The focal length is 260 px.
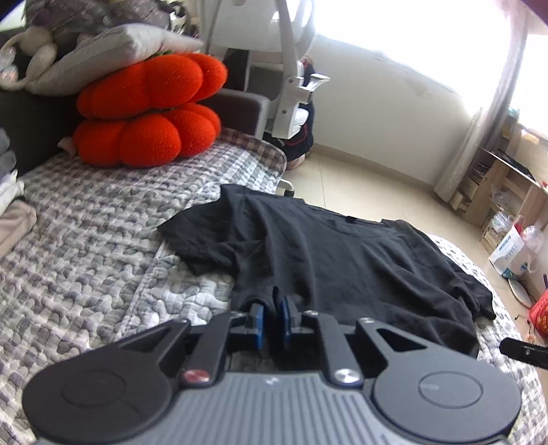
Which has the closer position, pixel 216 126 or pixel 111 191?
pixel 111 191

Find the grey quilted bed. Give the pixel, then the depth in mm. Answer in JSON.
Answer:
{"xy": [86, 260], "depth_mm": 241}

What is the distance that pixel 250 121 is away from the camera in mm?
644

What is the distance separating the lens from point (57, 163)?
15.47 inches

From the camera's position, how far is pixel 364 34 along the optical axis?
144.3 centimetres

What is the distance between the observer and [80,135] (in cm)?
39.3

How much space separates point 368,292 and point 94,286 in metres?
0.301

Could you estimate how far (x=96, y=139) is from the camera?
377 millimetres

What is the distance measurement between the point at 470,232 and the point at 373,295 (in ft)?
6.653

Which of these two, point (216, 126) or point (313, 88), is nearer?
point (216, 126)

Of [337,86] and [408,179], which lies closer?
[337,86]

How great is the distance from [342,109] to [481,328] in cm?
199.8

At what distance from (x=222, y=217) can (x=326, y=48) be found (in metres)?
2.003

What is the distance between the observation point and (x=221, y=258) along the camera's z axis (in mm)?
252

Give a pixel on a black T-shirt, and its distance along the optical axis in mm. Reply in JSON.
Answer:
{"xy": [342, 260], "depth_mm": 313}

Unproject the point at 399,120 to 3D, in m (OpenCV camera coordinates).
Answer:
(1.073, -1.020, 1.790)

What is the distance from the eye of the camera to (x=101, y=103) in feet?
1.135

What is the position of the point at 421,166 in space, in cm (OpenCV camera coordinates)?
(135.6, -67.7, 195.9)

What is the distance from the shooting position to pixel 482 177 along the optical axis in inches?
62.75

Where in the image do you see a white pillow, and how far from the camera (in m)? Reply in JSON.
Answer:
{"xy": [113, 51], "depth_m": 0.283}
